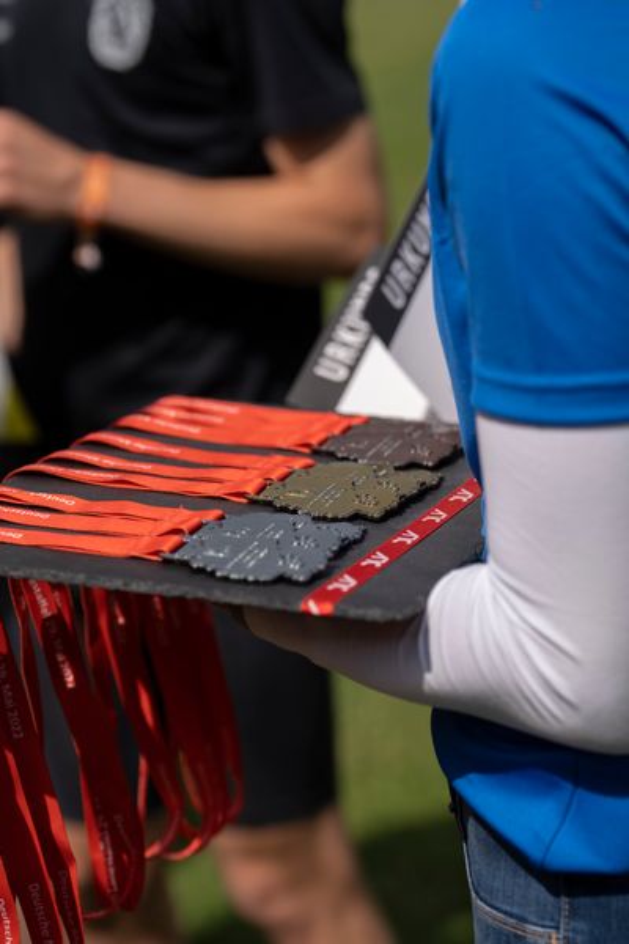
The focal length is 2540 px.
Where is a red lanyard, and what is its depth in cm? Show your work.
Position in the image: (90, 751)
Opposite edges: (46, 584), (134, 905)
Apparent span = sqrt((134 - 46)^2 + (905 - 584)^2) = 333 px
True span ≈ 16.0 cm
Depth = focal length * true span / apparent span = 2540 * 16.0 / 333 = 122.0 cm
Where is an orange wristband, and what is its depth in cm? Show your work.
Position in the image: (91, 210)
Opposite edges: (84, 268), (99, 153)
Apparent span = sqrt((99 - 84)^2 + (268 - 153)^2) = 116 px
True span ≈ 7.7 cm
Depth = focal length * true span / apparent span = 2540 * 7.7 / 116 = 168.6 cm
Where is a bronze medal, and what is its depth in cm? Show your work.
Position in the image: (348, 490)
Opposite edges: (253, 499), (439, 482)
Apparent span = sqrt((439 - 253)^2 + (499 - 482)^2) = 187 px
True span ≈ 8.4 cm
Depth = focal length * true span / apparent span = 2540 * 8.4 / 187 = 114.1 cm
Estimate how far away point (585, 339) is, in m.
0.966
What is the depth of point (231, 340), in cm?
172.6
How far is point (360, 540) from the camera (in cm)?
109.0
